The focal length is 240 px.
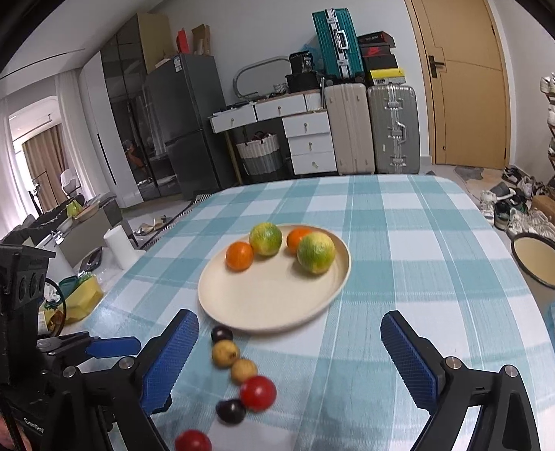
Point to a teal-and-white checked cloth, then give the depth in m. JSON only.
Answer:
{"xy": [413, 253], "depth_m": 0.322}

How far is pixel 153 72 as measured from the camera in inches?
86.86

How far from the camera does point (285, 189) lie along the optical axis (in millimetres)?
672

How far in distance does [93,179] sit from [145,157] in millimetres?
1078

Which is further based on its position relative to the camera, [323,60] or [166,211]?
[166,211]

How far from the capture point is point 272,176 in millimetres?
2421

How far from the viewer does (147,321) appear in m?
0.32

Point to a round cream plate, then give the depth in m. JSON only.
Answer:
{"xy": [267, 303], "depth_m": 0.304}

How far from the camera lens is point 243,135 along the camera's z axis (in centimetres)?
261.3

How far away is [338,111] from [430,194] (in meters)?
1.60

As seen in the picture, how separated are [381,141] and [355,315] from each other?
191.2 cm

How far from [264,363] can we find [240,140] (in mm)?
2734

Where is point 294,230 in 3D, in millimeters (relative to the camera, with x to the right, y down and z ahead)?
(28, 9, 384)

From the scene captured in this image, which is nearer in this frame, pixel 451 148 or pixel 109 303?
pixel 109 303

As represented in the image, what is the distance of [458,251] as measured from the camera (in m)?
0.29

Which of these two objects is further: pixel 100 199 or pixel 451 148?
pixel 451 148

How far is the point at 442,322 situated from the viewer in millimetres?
203

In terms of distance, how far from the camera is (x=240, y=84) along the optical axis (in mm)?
2544

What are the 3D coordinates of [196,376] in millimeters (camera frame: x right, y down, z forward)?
(-97, 171, 218)
